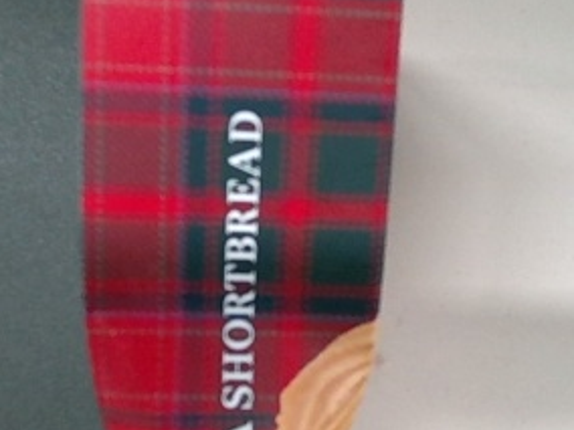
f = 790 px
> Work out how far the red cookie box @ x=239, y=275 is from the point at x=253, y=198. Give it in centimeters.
1.0 centimeters
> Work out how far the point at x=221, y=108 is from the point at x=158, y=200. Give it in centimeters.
1.4 centimeters
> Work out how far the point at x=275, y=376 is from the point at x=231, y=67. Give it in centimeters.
4.1 centimeters
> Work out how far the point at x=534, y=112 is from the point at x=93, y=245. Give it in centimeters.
16.4 centimeters
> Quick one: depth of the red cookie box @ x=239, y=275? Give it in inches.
4.0 inches
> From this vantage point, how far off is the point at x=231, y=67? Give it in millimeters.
97 millimeters
